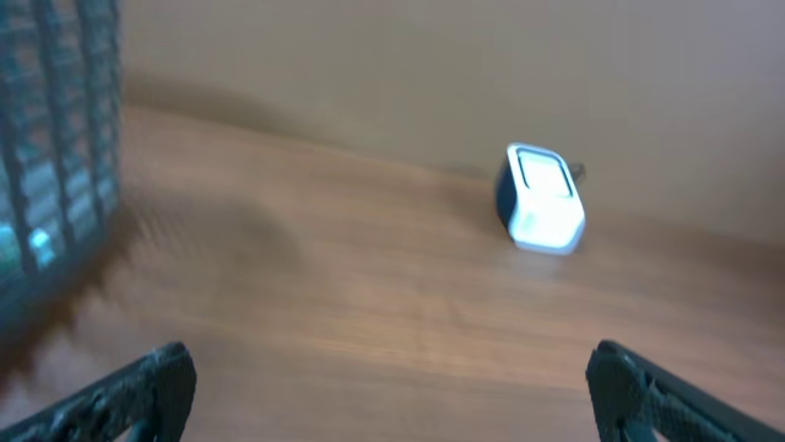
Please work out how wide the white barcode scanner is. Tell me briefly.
About 103mm across.
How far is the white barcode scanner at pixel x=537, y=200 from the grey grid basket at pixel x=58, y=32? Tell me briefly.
Best guess: 459mm.
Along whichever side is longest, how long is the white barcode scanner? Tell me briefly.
close to 145mm
